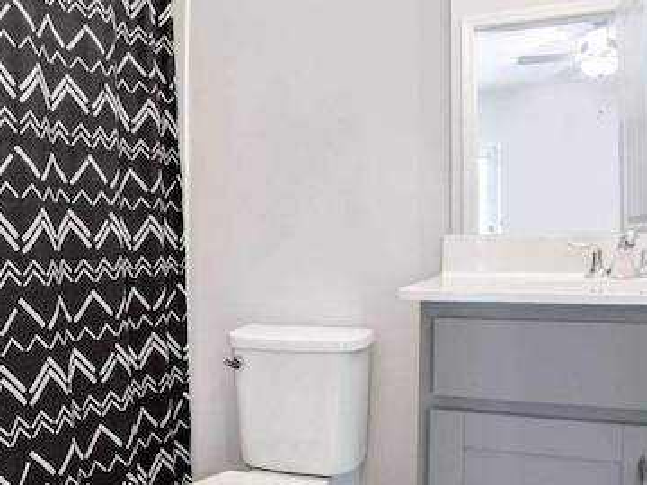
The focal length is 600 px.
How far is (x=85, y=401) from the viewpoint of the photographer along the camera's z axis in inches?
61.9

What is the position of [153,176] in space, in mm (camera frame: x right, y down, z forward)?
(-516, -199, 1828)

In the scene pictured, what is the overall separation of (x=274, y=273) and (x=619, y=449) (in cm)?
110

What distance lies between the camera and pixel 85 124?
1595mm

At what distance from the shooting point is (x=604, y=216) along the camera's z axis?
155cm

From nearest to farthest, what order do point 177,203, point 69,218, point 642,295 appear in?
point 642,295
point 69,218
point 177,203

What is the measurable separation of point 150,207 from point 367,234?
2.17ft

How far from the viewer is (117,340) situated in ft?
5.53

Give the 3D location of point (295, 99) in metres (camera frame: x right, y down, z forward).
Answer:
(-0.09, -0.44, 1.84)

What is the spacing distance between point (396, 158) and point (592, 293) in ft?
2.68

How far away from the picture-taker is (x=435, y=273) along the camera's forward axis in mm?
1714

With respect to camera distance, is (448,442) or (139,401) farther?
(139,401)

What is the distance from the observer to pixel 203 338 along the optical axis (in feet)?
6.47

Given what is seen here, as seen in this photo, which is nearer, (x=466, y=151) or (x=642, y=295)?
(x=642, y=295)

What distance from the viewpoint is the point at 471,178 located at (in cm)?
166

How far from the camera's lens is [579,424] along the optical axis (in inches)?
41.7

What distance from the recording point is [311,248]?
72.2 inches

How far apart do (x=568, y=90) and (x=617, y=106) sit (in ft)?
0.42

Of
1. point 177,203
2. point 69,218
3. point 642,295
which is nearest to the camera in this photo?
point 642,295

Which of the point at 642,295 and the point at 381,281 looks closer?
the point at 642,295

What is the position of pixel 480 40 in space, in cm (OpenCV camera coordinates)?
(43, -55, 165)

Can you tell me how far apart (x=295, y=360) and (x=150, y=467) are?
1.93 ft

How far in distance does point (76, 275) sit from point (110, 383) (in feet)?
1.06
